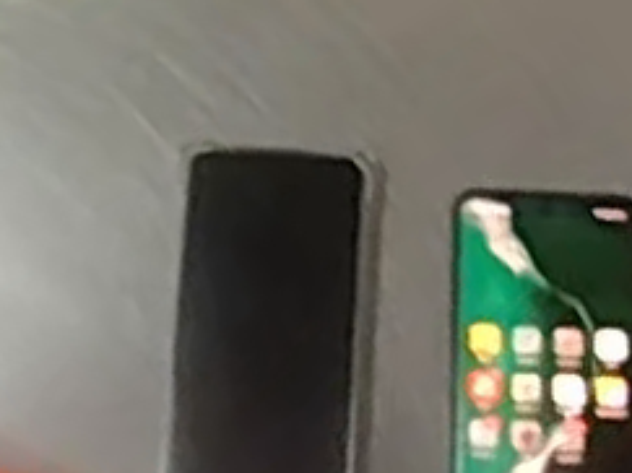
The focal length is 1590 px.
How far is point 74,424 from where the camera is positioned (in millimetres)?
645

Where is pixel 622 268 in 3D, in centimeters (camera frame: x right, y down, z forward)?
(12.1, 1.3, 63.8)

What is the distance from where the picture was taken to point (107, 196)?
0.649 m

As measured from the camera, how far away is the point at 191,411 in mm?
621

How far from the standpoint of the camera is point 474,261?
0.638 m

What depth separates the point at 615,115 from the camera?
0.663m

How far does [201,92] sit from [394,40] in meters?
0.083

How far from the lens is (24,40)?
658 mm

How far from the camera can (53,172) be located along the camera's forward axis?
649 mm

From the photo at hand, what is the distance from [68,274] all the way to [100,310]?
0.020 metres

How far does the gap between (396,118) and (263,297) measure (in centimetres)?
9.3

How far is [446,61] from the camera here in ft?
2.178

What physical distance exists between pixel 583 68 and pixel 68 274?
0.229 m

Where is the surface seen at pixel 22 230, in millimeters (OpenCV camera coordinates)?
(-121, -3, 649)

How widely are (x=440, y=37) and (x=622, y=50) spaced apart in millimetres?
76

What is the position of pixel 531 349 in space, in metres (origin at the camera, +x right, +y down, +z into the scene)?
(0.084, 0.044, 0.626)

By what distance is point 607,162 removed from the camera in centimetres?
65.8

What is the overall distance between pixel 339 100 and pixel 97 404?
0.160 metres
